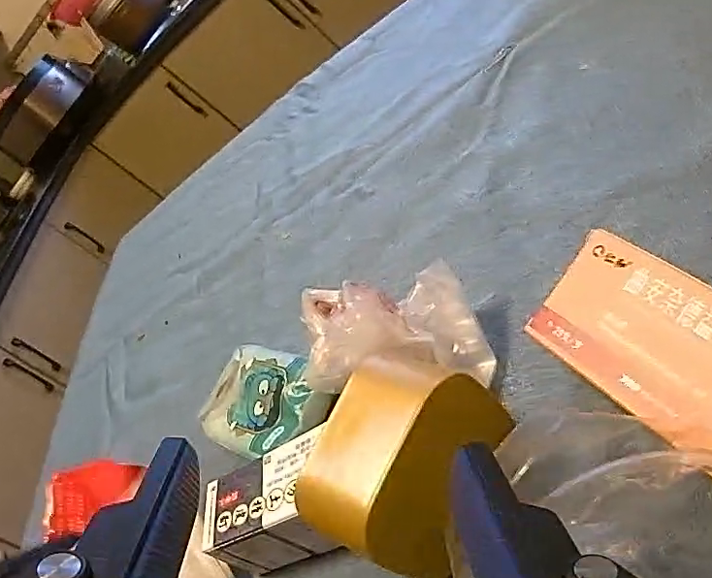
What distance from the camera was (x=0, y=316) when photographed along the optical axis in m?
1.122

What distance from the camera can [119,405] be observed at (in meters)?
0.444

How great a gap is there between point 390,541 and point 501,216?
0.551ft

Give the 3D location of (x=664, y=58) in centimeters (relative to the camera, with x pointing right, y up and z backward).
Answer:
(15.6, 11.5, -25.3)

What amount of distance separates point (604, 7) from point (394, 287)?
216 millimetres

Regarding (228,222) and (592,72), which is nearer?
(592,72)

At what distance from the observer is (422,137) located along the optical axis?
14.42 inches

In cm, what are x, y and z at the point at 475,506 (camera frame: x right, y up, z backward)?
(2.2, -3.8, -9.9)

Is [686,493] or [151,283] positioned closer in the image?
[686,493]

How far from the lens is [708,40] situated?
0.238m

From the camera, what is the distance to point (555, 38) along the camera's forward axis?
0.326m

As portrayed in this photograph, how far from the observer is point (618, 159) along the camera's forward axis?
9.56 inches

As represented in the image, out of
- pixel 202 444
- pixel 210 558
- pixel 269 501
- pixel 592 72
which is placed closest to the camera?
pixel 269 501

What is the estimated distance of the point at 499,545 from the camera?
0.276 ft

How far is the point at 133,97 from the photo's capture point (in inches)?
59.26

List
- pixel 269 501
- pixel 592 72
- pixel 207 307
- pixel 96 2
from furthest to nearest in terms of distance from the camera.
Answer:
pixel 96 2 > pixel 207 307 > pixel 592 72 > pixel 269 501

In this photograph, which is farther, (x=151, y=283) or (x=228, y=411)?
(x=151, y=283)

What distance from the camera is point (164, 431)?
375mm

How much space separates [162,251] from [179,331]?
0.162 metres

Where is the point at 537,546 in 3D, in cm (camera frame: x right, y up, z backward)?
(2.8, -3.9, -8.2)

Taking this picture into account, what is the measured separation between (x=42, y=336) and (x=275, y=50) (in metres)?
0.905

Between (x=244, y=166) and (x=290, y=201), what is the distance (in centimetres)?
13.7

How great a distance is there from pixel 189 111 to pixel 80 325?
65.6 cm
